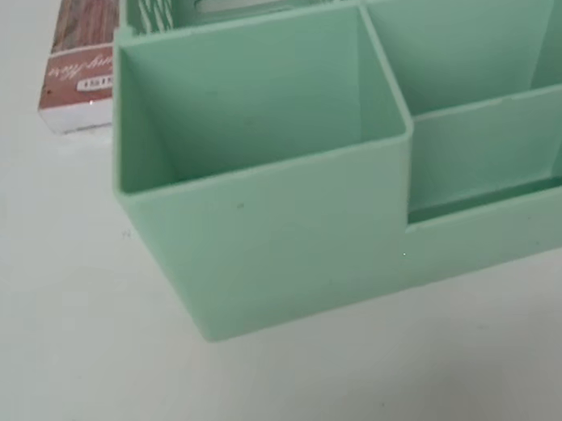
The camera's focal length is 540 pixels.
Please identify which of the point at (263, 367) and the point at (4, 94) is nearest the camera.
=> It's the point at (263, 367).
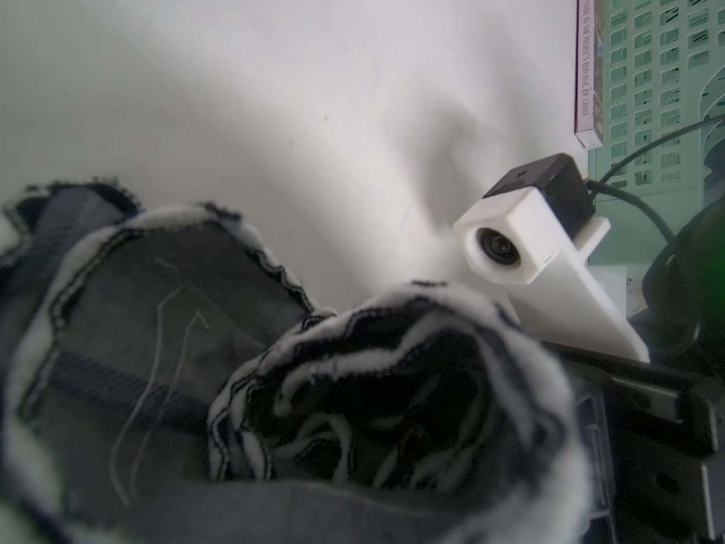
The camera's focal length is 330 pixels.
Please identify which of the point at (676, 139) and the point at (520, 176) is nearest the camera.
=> It's the point at (520, 176).
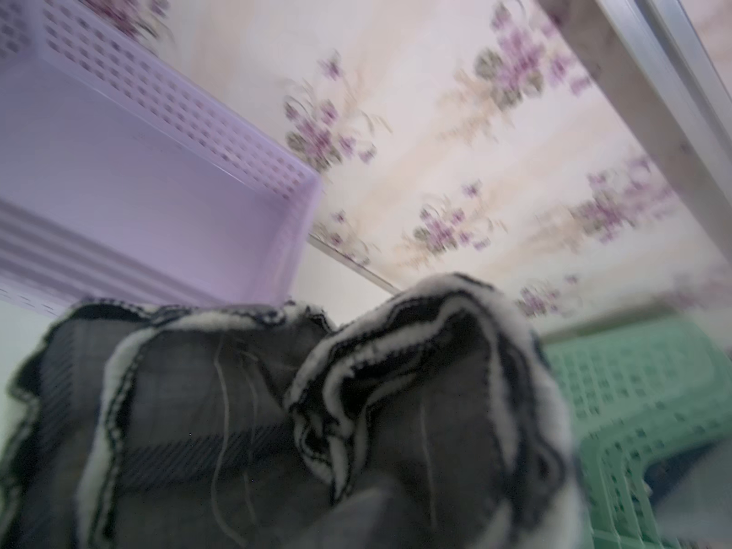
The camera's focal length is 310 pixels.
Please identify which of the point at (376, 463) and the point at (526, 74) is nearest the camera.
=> It's the point at (376, 463).
